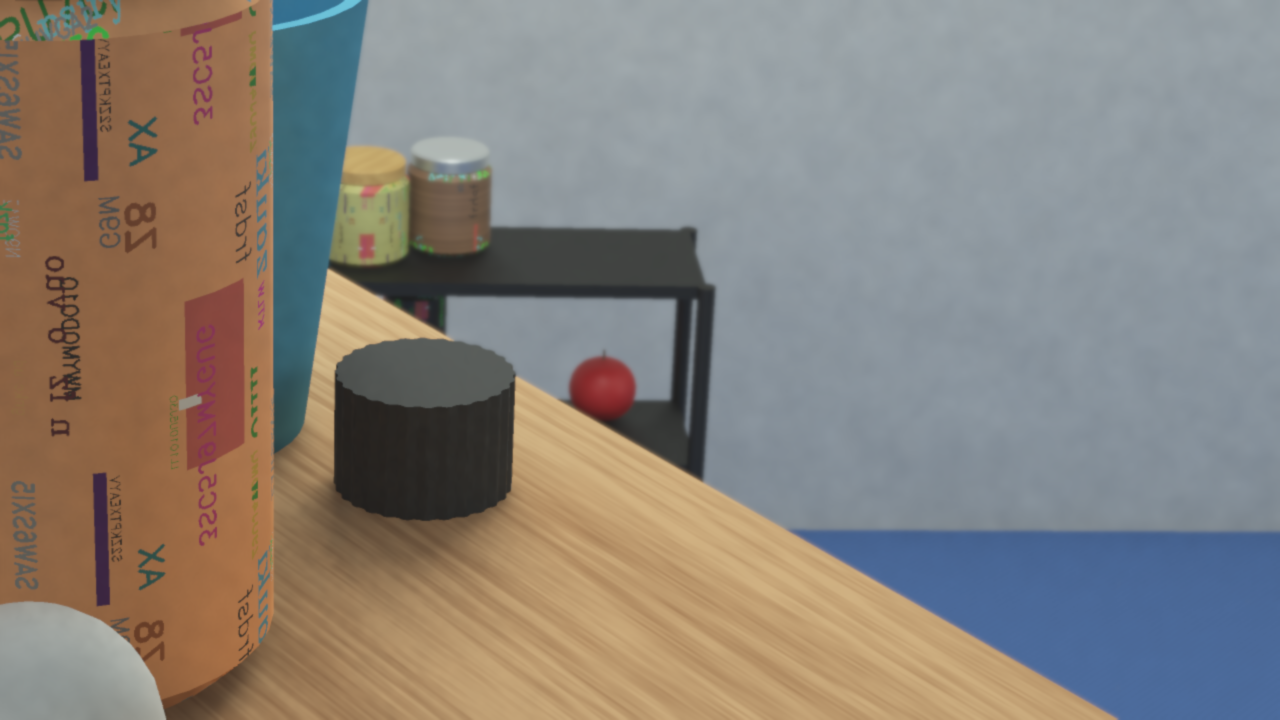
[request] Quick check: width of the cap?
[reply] Close to 36 millimetres.
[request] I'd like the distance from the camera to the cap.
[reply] I'd estimate 548 millimetres.
